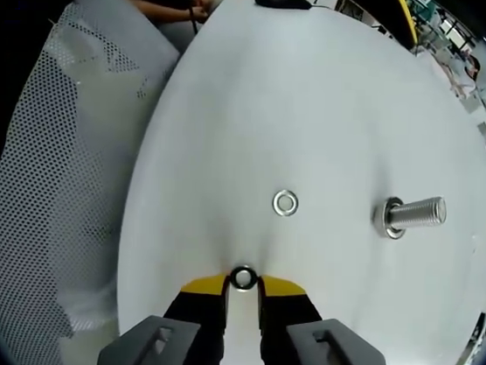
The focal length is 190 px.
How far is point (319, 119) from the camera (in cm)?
14.4
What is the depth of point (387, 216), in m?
0.112
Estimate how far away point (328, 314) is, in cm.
11.4
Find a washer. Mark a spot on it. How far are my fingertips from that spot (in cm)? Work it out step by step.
Where the fingertips would meet: pixel (242, 280), depth ≈ 12.5 cm
Washer: pixel (285, 201), depth ≈ 13.2 cm
Forward = object depth - fingertip depth = 13.2 - 12.5 = 0.7 cm
Right of the fingertips ≈ 3.1 cm
Down from the fingertips ≈ -5.8 cm
Distance = sqrt(forward^2 + right^2 + down^2) = sqrt(0.7^2 + 3.1^2 + (-5.8)^2) = 6.6 cm
